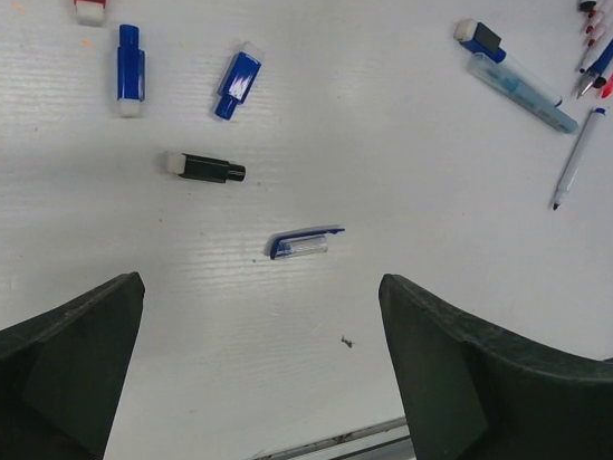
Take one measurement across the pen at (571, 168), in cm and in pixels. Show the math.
Real size ≈ 8.7 cm
Opposite edges: (553, 207), (600, 108)
Size in the image = √((600 - 553)² + (207 - 108)²) = 110 px
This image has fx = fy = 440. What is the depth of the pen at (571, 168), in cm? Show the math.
Depth = focal length · real size / size in the image = 440 · 8.7 / 110 = 34.8 cm
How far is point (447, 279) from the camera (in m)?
0.320
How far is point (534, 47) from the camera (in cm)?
30.8
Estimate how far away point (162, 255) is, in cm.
23.3
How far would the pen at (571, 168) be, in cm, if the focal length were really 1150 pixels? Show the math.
Depth = focal length · real size / size in the image = 1150 · 8.7 / 110 = 91.0 cm
